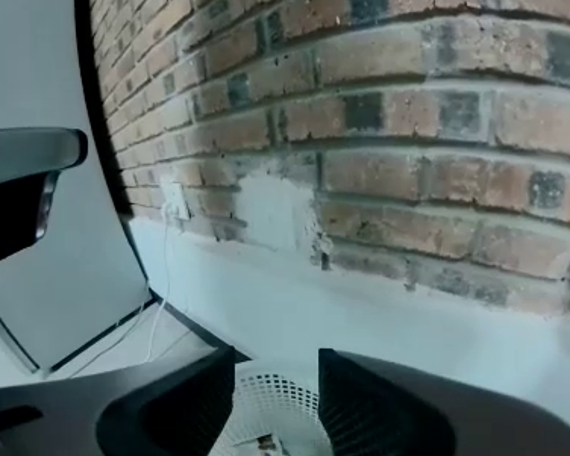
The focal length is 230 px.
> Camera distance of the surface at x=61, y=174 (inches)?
roughly 19 inches
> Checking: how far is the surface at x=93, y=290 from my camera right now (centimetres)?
roughly 60 centimetres
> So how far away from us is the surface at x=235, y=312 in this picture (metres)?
roughly 0.47 metres
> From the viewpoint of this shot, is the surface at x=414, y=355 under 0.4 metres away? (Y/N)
Y
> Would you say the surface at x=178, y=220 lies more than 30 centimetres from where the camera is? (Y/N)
Y
